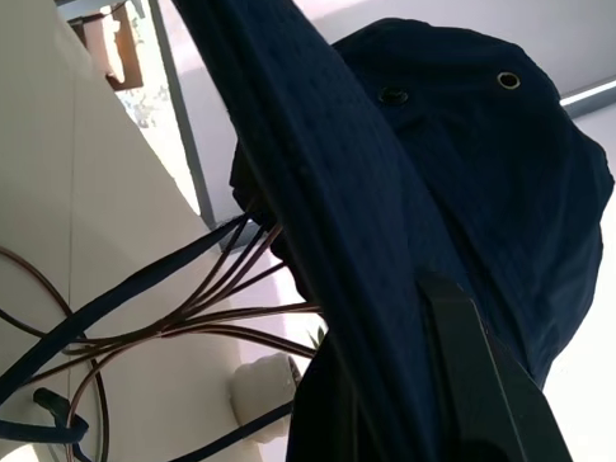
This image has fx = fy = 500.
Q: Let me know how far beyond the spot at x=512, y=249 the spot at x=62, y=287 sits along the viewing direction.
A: 24.3 centimetres
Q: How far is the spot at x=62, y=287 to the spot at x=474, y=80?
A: 33.5 centimetres
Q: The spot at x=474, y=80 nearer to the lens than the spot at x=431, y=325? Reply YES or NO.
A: NO
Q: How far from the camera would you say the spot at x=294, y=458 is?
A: 6.4 centimetres
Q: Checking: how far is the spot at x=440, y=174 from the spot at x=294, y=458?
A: 10.1 centimetres
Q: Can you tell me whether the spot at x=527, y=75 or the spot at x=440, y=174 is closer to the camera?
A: the spot at x=440, y=174
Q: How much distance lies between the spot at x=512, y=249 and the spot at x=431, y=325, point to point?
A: 7.7 centimetres
